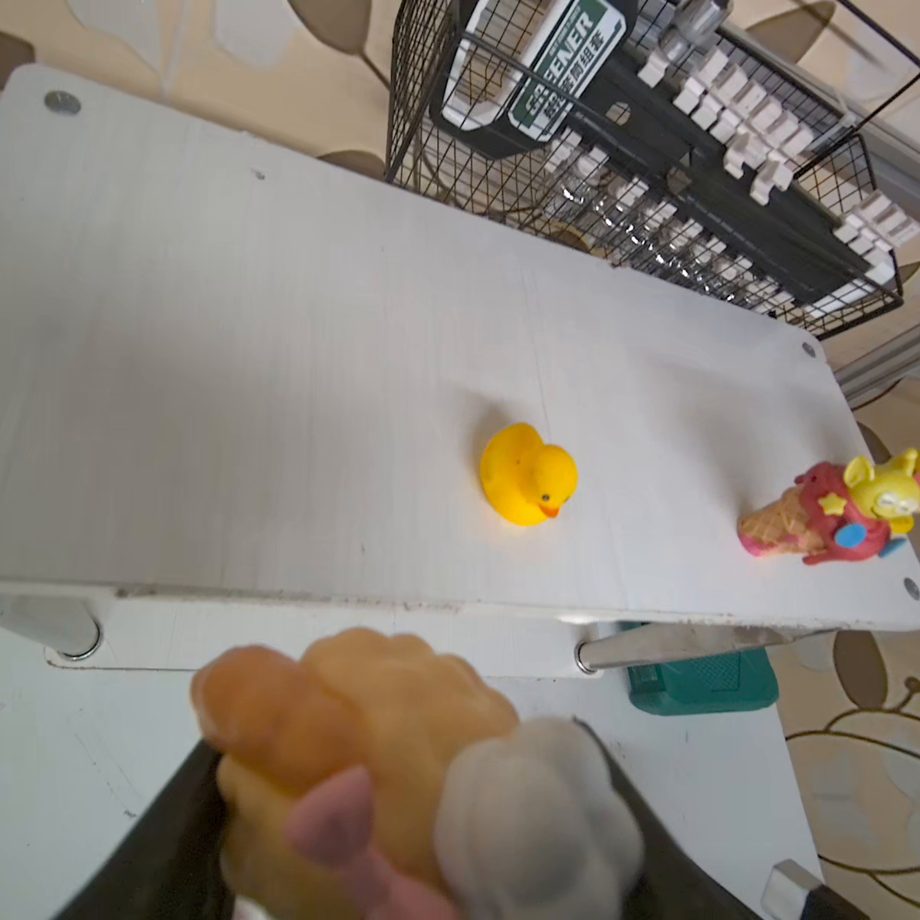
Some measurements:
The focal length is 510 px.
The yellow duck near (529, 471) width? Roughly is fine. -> Roughly 38 millimetres.
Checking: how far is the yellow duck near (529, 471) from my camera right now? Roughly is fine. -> Roughly 193 millimetres.
